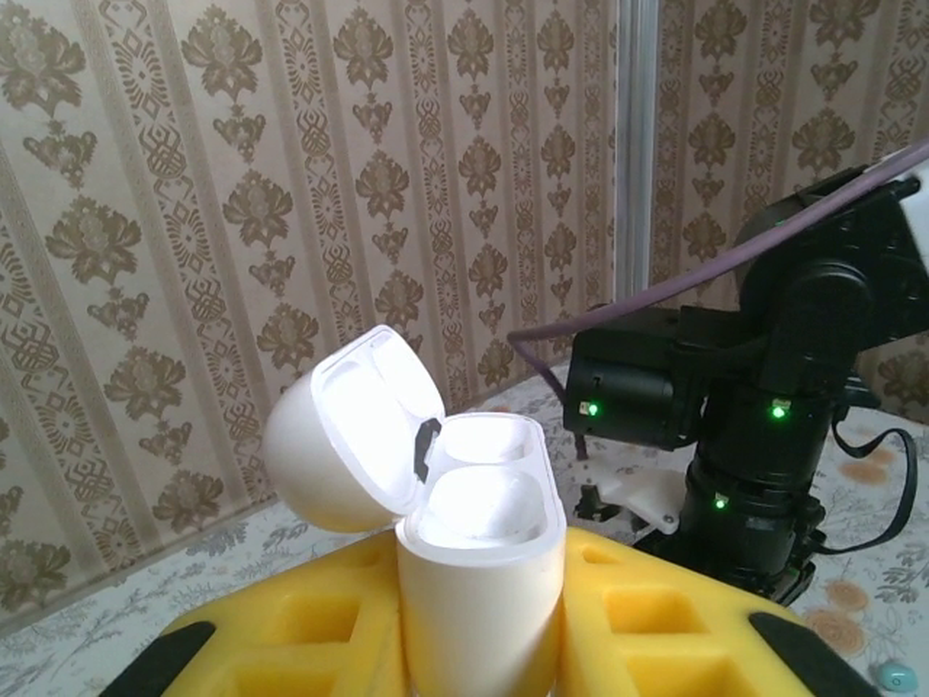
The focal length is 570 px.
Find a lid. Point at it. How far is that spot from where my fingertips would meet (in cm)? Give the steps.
Where the fingertips would meet: pixel (480, 556), depth ~ 9.4 cm
Lid: pixel (340, 431), depth ~ 6.2 cm
Forward = object depth - fingertip depth = 6.2 - 9.4 = -3.2 cm
Right of the fingertips ~ -1.6 cm
Down from the fingertips ~ -2.5 cm
Total distance = sqrt(forward**2 + right**2 + down**2) = sqrt((-3.2)**2 + (-1.6)**2 + (-2.5)**2) = 4.4 cm
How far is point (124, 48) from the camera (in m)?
0.450
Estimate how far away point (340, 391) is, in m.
0.069
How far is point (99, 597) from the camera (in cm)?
49.7
